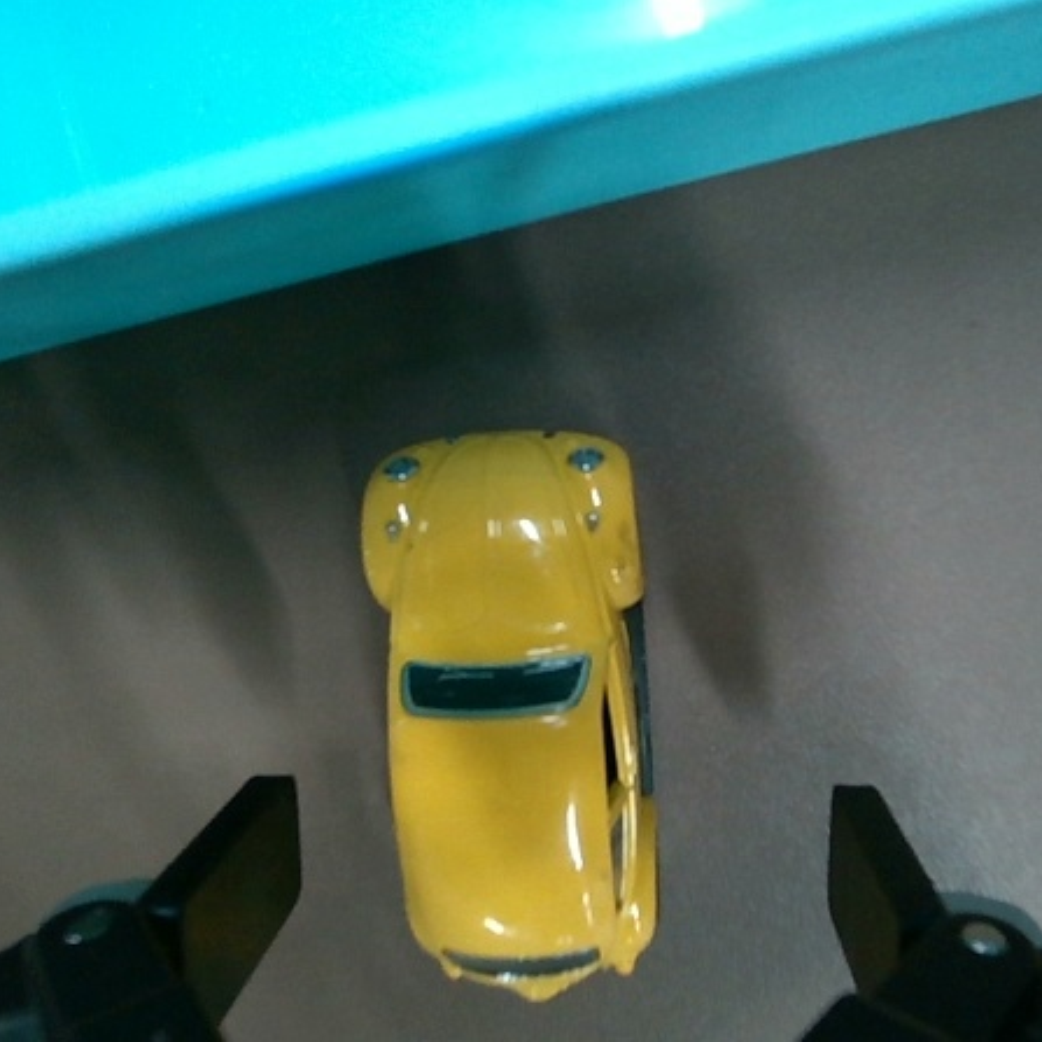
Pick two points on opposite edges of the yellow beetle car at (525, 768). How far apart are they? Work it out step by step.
Physical size ≈ 9.5 cm
Edges: (488, 434), (550, 993)
Size in the image = √((550 − 488)² + (993 − 434)²) = 562 px
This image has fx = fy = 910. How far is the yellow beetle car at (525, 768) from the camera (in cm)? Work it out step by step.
Distance from the camera = focal length × physical size ÷ size in the image = 910 × 9.5 ÷ 562 = 15.4 cm
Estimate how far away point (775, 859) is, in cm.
18.4
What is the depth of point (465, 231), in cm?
15.6
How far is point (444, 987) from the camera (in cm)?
19.0
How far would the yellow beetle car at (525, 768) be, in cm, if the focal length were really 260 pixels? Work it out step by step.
Distance from the camera = focal length × physical size ÷ size in the image = 260 × 9.5 ÷ 562 = 4.4 cm
